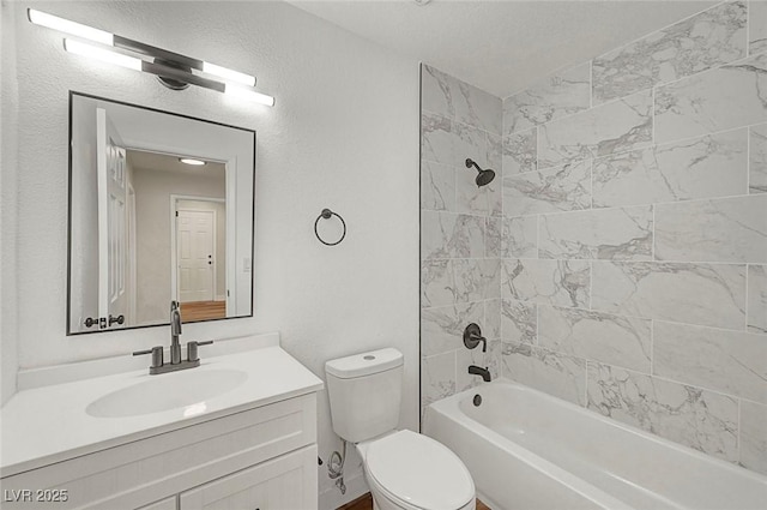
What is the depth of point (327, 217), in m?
1.678
